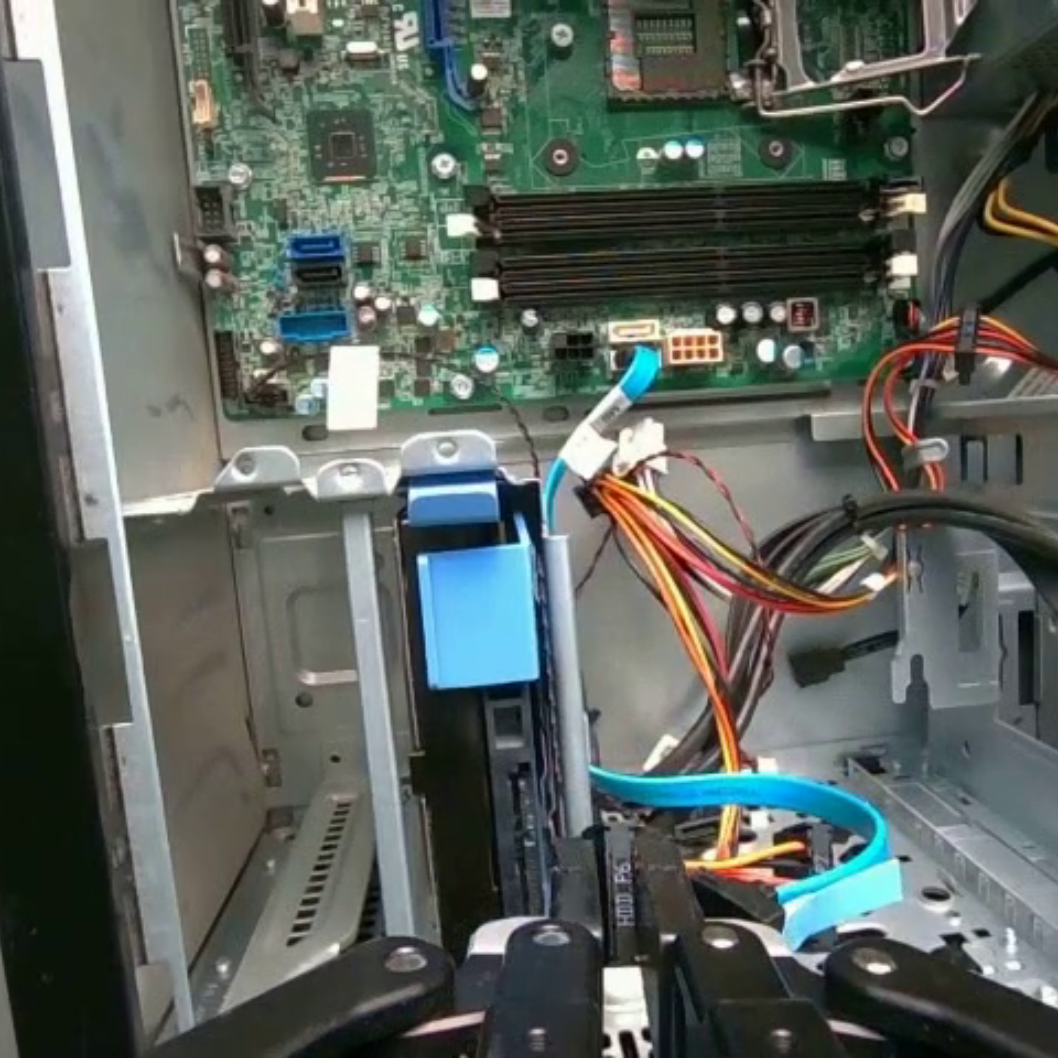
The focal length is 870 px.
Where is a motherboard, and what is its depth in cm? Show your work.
Position in the image: (461, 199)
Edges: (195, 214), (895, 214)
Apparent span = 895 - 195 = 700 px
Actual span ≈ 23.0 cm
Depth = focal length * actual span / apparent span = 870 * 23.0 / 700 = 28.6 cm
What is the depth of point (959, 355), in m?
0.272
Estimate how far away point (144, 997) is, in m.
0.152
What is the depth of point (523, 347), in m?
0.295
